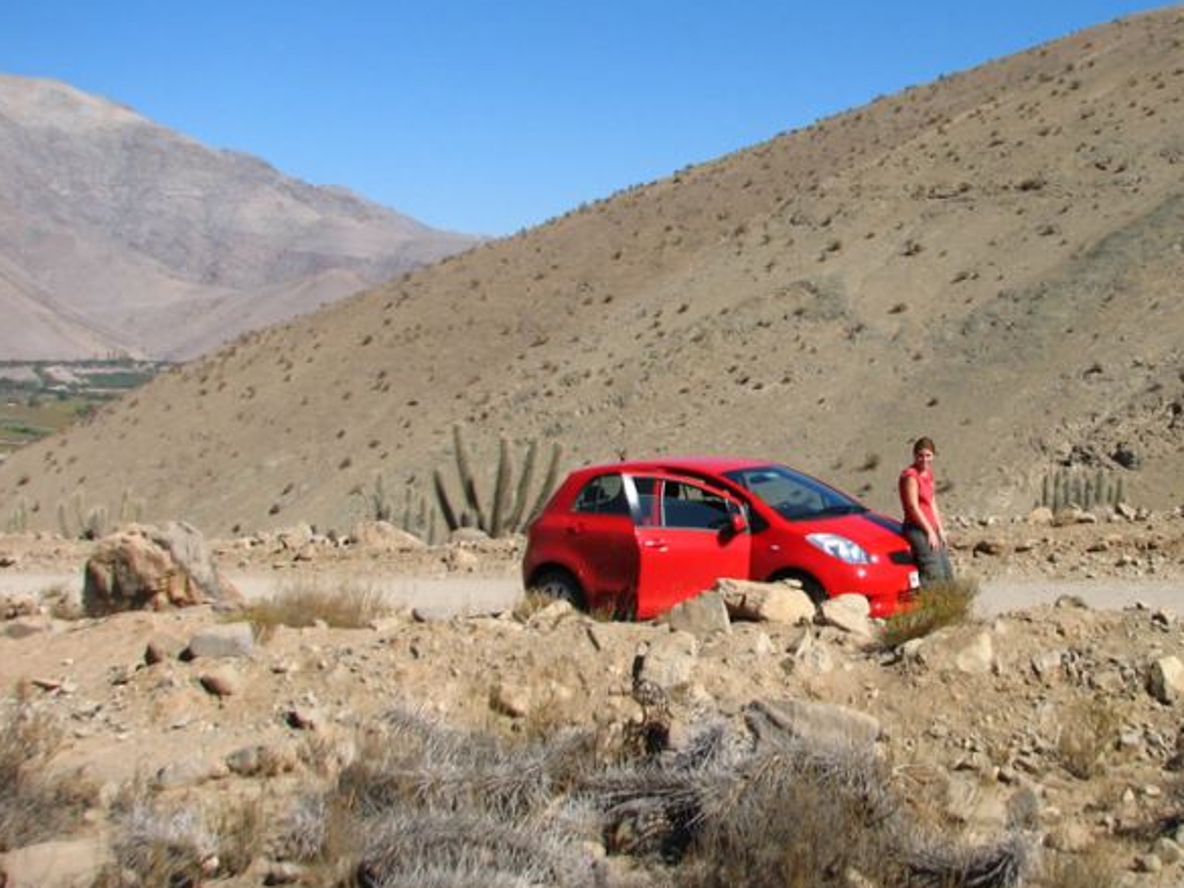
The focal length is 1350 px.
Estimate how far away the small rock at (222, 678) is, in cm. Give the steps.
Opposite edges: (197, 679), (242, 679)
Real span: about 28.0 cm
Span in pixels = 242 - 197 = 45 px
Distance = focal length * real span / span in pixels = 1350 * 28.0 / 45 = 840.0 cm
